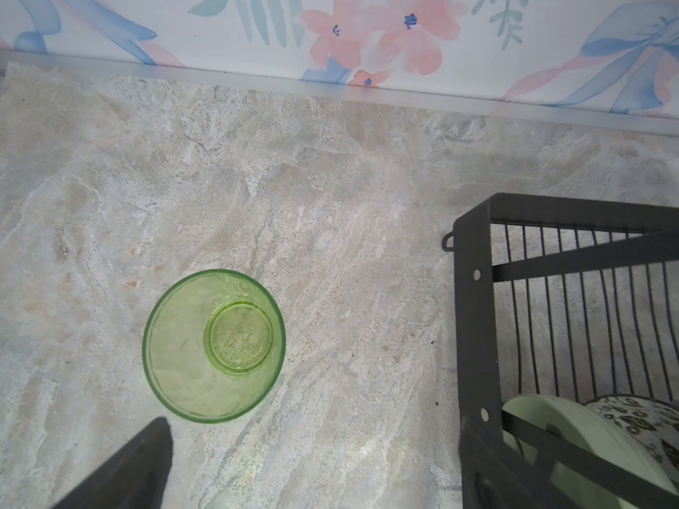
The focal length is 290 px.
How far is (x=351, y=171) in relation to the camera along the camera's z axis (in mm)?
302

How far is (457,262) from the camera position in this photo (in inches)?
10.54

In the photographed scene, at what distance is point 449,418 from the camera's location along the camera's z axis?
10.54 inches

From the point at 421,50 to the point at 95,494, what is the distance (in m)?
0.368

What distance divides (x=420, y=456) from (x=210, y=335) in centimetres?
20.9

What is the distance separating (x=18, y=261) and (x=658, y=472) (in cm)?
48.2

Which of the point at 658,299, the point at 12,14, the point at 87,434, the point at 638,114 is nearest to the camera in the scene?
the point at 87,434

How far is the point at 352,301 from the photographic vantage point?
0.275 m

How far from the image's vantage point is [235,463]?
9.17 inches

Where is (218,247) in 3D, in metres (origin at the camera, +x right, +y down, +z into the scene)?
(-0.114, -0.005, 0.266)

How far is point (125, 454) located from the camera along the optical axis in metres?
0.070

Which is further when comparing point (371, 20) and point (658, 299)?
point (658, 299)

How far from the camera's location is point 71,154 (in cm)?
26.1

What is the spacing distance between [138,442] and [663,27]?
0.471 m

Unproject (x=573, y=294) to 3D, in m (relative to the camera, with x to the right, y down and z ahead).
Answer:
(0.230, 0.038, 0.310)

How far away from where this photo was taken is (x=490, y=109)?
0.344 metres

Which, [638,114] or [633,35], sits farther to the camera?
[638,114]

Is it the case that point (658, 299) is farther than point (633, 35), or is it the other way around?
point (658, 299)

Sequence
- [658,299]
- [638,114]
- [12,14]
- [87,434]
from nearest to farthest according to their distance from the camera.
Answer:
[87,434] < [12,14] < [658,299] < [638,114]

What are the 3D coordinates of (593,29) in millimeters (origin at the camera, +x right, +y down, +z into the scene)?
(228, -190, 293)

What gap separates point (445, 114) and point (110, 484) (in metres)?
0.371

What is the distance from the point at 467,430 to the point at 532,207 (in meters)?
0.218

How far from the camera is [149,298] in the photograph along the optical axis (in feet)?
0.812
